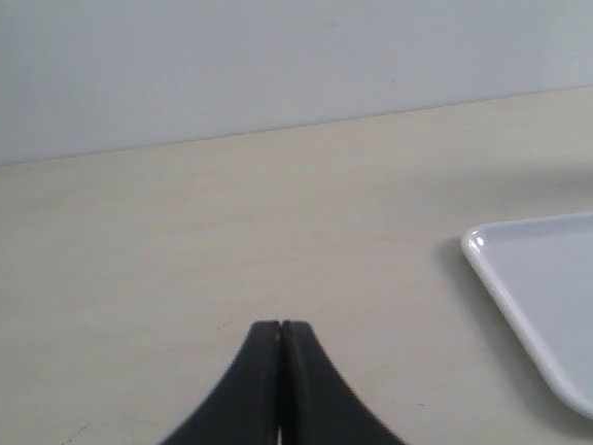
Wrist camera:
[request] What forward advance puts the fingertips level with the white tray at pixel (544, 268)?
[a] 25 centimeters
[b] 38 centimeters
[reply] [a]
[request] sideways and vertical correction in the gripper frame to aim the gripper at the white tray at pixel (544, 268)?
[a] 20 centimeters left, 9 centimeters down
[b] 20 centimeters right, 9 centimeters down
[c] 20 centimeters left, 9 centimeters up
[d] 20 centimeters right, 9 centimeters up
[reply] [b]
